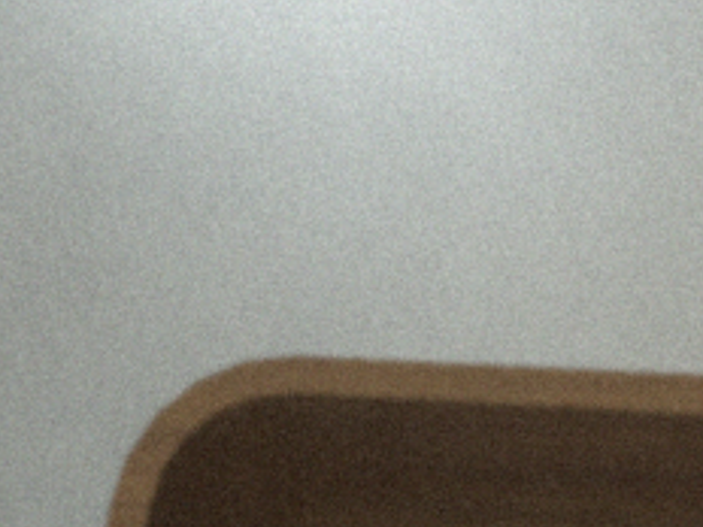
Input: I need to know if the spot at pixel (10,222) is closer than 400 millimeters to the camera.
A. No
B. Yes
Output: B
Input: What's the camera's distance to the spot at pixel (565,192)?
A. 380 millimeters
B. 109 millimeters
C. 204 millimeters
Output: C
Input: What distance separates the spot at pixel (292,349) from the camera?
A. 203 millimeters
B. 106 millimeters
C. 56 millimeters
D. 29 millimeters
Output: A
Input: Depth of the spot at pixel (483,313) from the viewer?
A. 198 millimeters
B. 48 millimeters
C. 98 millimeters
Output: A
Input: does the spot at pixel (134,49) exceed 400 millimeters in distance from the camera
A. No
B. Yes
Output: A
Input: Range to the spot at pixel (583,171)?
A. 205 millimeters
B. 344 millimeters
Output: A
